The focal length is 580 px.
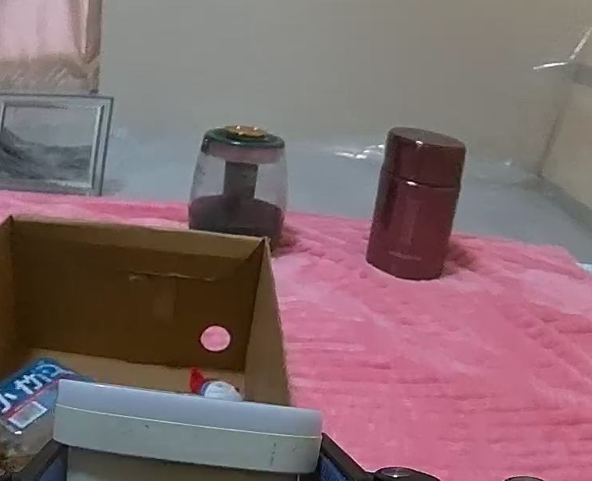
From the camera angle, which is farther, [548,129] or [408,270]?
[548,129]

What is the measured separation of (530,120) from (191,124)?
0.924 metres

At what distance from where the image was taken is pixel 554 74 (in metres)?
1.502

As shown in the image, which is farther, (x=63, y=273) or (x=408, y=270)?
(x=408, y=270)

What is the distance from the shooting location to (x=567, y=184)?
56.97 inches

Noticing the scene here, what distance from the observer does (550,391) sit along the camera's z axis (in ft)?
1.837

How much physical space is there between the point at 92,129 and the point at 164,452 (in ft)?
3.015

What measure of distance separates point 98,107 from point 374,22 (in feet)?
2.642

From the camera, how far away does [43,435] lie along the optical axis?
14.64 inches

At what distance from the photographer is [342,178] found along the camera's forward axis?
122.3 centimetres

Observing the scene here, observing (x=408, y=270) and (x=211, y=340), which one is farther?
(x=408, y=270)

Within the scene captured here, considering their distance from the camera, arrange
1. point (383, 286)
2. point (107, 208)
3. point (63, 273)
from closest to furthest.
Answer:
point (63, 273)
point (383, 286)
point (107, 208)

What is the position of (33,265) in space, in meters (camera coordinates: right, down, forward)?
(-0.216, 0.019, 0.458)

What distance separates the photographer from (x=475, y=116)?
5.043ft

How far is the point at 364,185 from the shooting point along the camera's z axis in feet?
3.883

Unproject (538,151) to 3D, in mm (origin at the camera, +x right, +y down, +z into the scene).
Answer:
(694, -259, 1580)

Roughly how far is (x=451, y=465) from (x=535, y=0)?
1399mm

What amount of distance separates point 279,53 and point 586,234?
0.843 m

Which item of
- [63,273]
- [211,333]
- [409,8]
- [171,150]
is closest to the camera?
[63,273]

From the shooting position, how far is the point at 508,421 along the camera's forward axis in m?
0.507

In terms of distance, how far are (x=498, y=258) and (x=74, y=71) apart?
1.831 m

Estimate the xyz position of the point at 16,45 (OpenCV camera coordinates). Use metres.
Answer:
(-1.060, -0.797, 2.066)

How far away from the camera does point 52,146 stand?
0.934 metres
